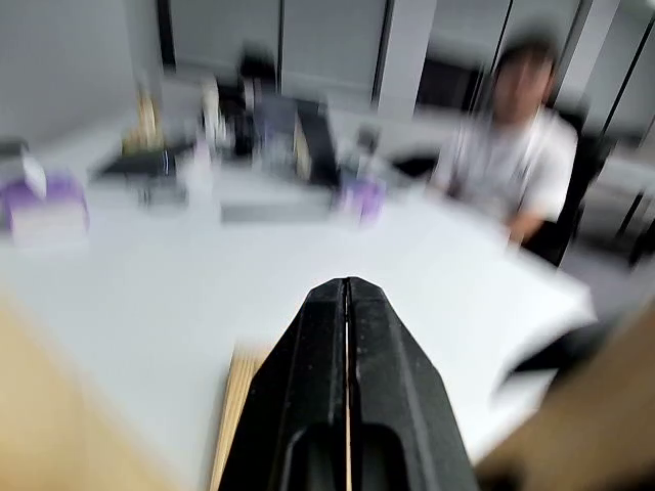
What's the distance from my viewpoint to the point at (75, 213) in cm? No need to be exact. Answer in a sentence.
The point at (75, 213) appears at a camera distance of 51 cm.
Are the camera and the point at (141, 397) more than 68 cm apart? (Y/N)
N
I'd like to know the distance between the point at (31, 177) and the point at (69, 202). [cm] No need to be exact. Answer in a sentence.
The distance of the point at (31, 177) from the point at (69, 202) is about 6 cm.
Quick one: depth of the point at (69, 202) in cm? No need to be exact. Answer in a sentence.
The camera sees the point at (69, 202) at a depth of 50 cm.
Please tell me the depth of the point at (486, 197) as seen from the camera. [cm] No need to be exact. Tell me briefly.
The depth of the point at (486, 197) is 125 cm.
In this image, which is closer: the point at (50, 205) or the point at (497, 141)? Answer in a sentence.
In the comparison between the point at (50, 205) and the point at (497, 141), the closer to the camera is the point at (50, 205).
does the point at (31, 177) sit further than 20 cm away from the lens
(Y/N)
Y
Give me the direct distance from the point at (75, 213) to the point at (141, 397). [cm] No need to be exact. Answer in a sentence.
Taking depth into account, the point at (75, 213) and the point at (141, 397) are 40 cm apart.
